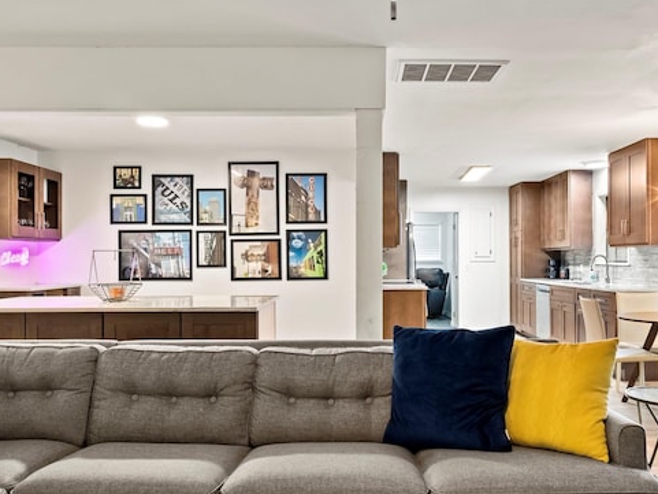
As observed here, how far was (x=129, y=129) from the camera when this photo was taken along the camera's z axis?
599cm

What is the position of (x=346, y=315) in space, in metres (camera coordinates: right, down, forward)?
(0.20, 0.76, 7.02)

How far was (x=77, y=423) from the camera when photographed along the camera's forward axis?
8.72 ft

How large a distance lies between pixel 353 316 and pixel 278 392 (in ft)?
14.2

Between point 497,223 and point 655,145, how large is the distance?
173 inches

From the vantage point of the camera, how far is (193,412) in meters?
2.63

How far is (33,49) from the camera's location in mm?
3810

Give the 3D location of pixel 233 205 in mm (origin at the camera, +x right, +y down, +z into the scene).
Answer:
(-1060, -457, 7105)

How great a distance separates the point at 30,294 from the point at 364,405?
483 cm

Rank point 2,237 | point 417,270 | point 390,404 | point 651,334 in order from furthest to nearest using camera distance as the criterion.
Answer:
point 417,270
point 2,237
point 651,334
point 390,404

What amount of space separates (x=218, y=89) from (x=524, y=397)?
8.02ft

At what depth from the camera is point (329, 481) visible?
6.94 ft

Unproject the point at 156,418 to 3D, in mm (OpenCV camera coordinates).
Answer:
(-700, 696, 2626)

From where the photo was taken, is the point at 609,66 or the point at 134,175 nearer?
the point at 609,66

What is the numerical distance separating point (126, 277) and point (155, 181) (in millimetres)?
1121

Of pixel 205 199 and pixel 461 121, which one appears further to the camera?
pixel 205 199

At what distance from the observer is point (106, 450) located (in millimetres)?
2471

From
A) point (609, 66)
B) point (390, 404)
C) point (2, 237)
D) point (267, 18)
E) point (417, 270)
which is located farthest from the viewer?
point (417, 270)

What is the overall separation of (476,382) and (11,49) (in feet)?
10.7

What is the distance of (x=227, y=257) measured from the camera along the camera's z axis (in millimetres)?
7093

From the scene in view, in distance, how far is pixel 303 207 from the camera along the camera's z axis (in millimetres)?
7025

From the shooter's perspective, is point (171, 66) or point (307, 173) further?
point (307, 173)

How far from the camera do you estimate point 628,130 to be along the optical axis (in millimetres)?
5788
